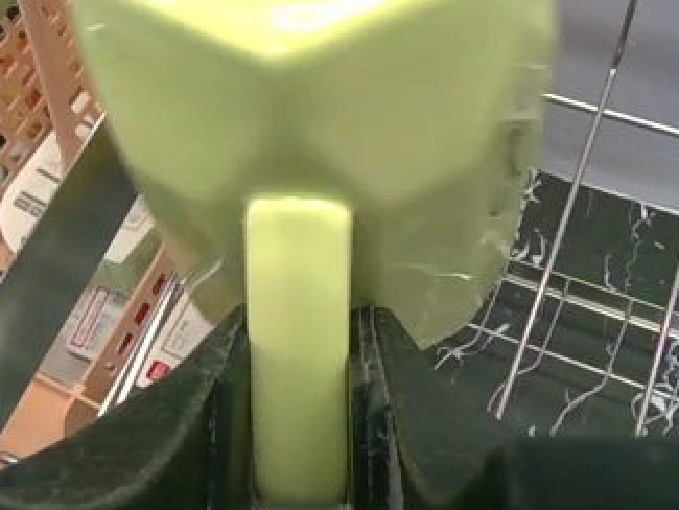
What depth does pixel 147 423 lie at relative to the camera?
0.09m

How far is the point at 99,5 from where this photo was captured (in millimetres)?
113

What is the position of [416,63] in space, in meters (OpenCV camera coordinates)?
(0.010, -0.026, 0.111)

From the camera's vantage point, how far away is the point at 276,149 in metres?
0.11

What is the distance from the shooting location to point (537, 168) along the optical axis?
587 millimetres

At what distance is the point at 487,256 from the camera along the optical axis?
0.512ft

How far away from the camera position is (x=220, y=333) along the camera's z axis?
0.12m

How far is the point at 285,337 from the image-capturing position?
4.70 inches

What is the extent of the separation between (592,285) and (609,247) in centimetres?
3.1

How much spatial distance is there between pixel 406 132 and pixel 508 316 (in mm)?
440

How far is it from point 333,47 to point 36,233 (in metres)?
0.11

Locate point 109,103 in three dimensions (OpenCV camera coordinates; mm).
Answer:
(-35, -23, 125)

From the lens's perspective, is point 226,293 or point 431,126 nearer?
point 431,126

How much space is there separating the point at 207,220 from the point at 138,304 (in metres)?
0.38

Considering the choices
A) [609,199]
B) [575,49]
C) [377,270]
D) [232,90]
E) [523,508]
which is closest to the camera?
[523,508]

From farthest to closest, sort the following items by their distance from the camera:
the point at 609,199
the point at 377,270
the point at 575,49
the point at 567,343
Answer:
the point at 609,199, the point at 567,343, the point at 575,49, the point at 377,270

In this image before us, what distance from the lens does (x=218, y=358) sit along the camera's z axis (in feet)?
0.36

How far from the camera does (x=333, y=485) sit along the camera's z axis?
0.12m

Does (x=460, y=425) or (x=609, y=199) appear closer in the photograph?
(x=460, y=425)

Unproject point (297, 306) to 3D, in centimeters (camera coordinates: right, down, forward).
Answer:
(-0.6, 0.7, 11.9)

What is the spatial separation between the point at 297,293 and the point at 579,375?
0.44 meters

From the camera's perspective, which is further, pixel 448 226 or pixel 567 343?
pixel 567 343
